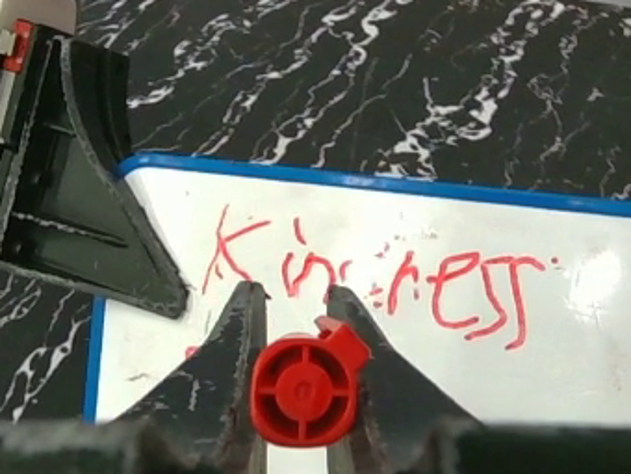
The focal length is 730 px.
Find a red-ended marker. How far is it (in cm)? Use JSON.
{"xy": [307, 376], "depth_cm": 9.3}
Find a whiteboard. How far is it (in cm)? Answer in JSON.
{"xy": [546, 307], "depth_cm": 27.7}
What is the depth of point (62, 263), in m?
0.30
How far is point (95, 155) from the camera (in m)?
0.29
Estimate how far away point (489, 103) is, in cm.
57.3
